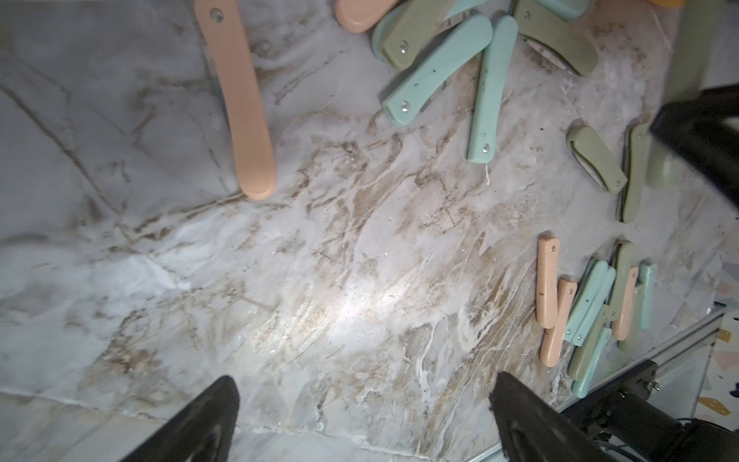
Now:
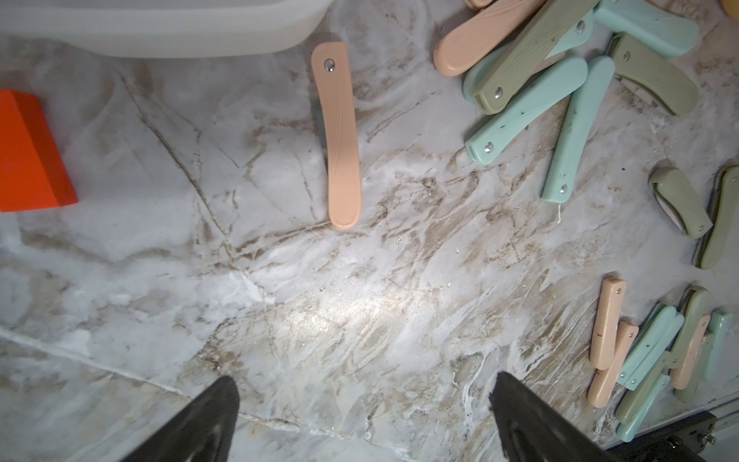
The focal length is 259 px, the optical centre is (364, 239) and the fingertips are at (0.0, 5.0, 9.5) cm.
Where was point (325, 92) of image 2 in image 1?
[215, 45]
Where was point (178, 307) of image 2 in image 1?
[68, 302]
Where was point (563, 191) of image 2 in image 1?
[486, 151]
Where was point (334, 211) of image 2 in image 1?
[244, 179]
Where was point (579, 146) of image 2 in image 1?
[495, 105]
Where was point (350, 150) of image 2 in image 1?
[254, 110]
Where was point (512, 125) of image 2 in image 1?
[425, 83]
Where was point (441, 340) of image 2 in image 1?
[385, 314]
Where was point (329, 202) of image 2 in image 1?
[237, 170]
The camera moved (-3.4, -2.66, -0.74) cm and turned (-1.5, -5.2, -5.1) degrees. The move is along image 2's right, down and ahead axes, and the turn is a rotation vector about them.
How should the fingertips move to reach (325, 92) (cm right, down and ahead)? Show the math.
In image 1: (215, 45)
Lens distortion: small
Without the rotation = (215, 45) rotated by (1.5, 5.2, 5.1) degrees = (259, 32)
Parallax in x = 259 - 325 = -66 px
Pixels from centre = 259 - 364 = -105 px
Depth = (focal length · move right - pixels from centre · move ahead) / parallax = (259 · (-3.4) - (-105) · (-0.74)) / (-66) = (-880.6 - 77.7) / (-66) = -958.3 / (-66) = 14.5 cm
Right of the camera ≈ -2.2 cm
Down from the camera ≈ -7.7 cm
From the fingertips = (right, down, depth) - fingertips = (-2.2, -7.7, 14.5) - (0.0, 5.0, 9.5) = (-2.2, -12.7, 5.0) cm
Is that point where the fingertips would close? no
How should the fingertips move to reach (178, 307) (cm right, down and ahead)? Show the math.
In image 1: (68, 302)
Lens distortion: small
Without the rotation = (68, 302) rotated by (1.5, 5.2, 5.1) degrees = (115, 267)
Parallax in x = 115 - 178 = -63 px
Pixels from centre = 115 - 364 = -249 px
Depth = (focal length · move right - pixels from centre · move ahead) / parallax = (259 · (-3.4) - (-249) · (-0.74)) / (-63) = (-880.6 - 184.26) / (-63) = -1064.86 / (-63) = 16.9 cm
Right of the camera ≈ -12.2 cm
Down from the camera ≈ 4.1 cm
From the fingertips = (right, down, depth) - fingertips = (-12.2, 4.1, 16.9) - (0.0, 5.0, 9.5) = (-12.2, -0.9, 7.4) cm
Is that point where the fingertips would close? no
